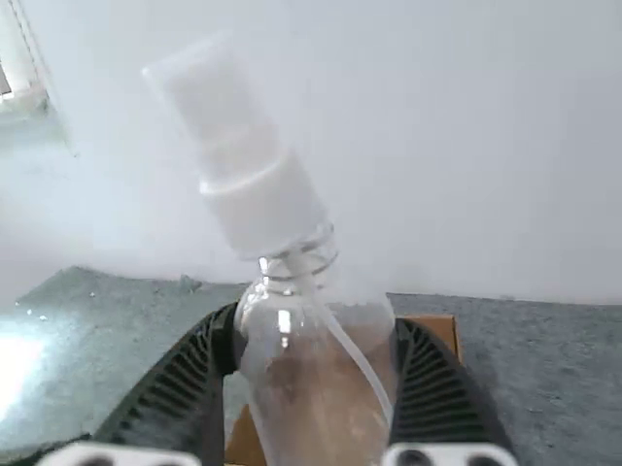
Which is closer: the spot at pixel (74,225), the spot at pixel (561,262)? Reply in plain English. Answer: Looking at the spot at pixel (74,225) and the spot at pixel (561,262), what sits nearer the lens is the spot at pixel (561,262).
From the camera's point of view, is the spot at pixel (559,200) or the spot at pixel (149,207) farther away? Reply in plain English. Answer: Out of the spot at pixel (149,207) and the spot at pixel (559,200), the one further from the camera is the spot at pixel (149,207).
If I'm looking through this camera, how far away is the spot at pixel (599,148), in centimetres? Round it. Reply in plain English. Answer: Seen from the camera, the spot at pixel (599,148) lies at a depth of 40 cm.
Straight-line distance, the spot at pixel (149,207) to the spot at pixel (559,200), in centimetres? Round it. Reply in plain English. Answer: In the real scene, the spot at pixel (149,207) and the spot at pixel (559,200) are separated by 52 cm, point to point.
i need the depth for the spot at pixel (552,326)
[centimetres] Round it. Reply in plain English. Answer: The scene depth at the spot at pixel (552,326) is 43 cm.
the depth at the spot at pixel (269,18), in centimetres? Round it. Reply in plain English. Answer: Judging by eye, the spot at pixel (269,18) is 43 cm from the camera.
